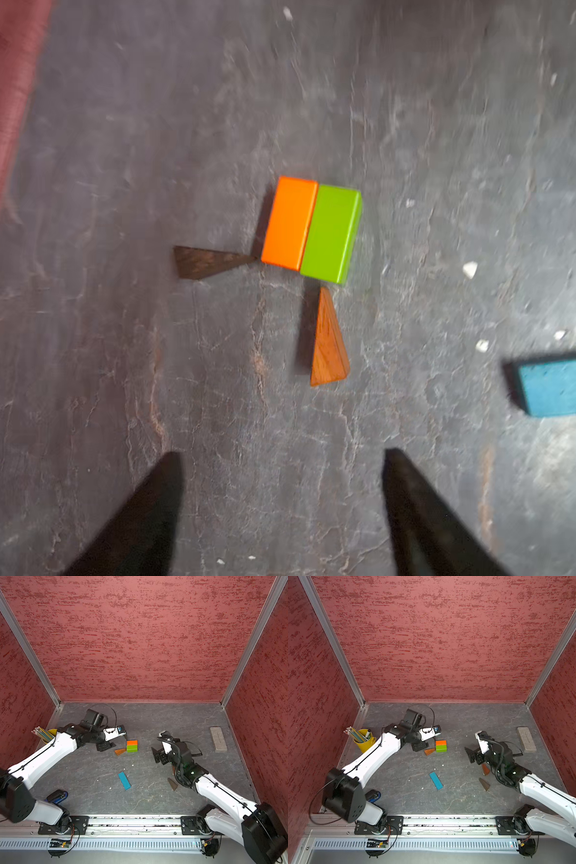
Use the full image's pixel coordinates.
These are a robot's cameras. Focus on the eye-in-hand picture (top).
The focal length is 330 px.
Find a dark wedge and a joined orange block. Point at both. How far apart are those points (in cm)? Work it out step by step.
Dark wedge: at (205, 263), depth ≈ 25.5 cm
Joined orange block: at (289, 223), depth ≈ 23.5 cm
Gap across the image ≈ 6.9 cm
Depth gap = 25.5 - 23.5 = 2.0 cm
Total distance = √(gap across the image² + depth gap²) = √(6.9² + 2.0²) = 7.2 cm
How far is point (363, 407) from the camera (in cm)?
24.2
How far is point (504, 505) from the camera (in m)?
0.213
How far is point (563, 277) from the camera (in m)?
0.208
